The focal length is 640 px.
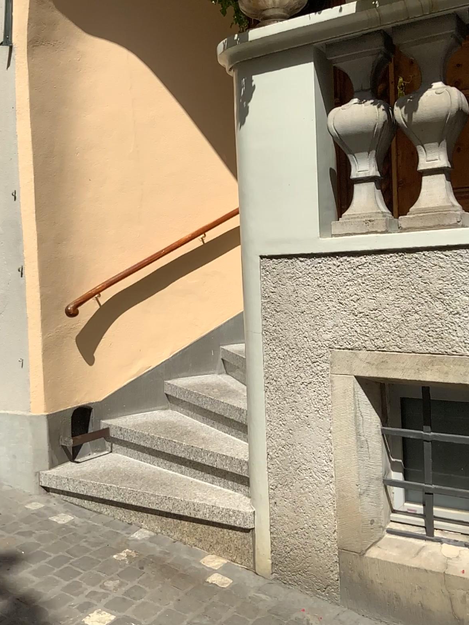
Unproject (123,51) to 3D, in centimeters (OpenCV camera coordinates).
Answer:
(-67, -159, 385)

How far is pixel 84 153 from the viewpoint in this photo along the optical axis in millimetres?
3759

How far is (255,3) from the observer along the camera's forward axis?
2656 millimetres

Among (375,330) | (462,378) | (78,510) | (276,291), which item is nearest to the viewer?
(462,378)

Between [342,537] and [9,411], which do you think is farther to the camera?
[9,411]

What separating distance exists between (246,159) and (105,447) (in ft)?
6.58

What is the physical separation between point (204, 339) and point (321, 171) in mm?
1849

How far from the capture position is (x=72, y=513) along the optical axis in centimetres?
333

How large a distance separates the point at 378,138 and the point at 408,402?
1074mm

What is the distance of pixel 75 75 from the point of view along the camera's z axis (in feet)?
12.1

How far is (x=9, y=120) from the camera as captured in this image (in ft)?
11.5

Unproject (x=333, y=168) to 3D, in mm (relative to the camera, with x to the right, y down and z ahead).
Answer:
(400, -582, 2555)

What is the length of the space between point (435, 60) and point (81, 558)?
2518 mm

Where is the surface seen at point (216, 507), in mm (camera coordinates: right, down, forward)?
(-79, 878, 2934)

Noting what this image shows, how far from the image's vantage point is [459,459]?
8.34 feet

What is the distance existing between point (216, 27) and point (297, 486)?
119 inches

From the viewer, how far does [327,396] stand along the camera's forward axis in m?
2.58

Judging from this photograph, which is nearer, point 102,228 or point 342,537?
point 342,537

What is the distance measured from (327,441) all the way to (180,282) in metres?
1.82

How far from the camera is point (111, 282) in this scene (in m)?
3.88

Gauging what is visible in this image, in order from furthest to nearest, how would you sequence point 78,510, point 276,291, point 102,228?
1. point 102,228
2. point 78,510
3. point 276,291

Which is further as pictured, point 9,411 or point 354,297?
point 9,411

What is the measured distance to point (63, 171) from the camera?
12.1 ft
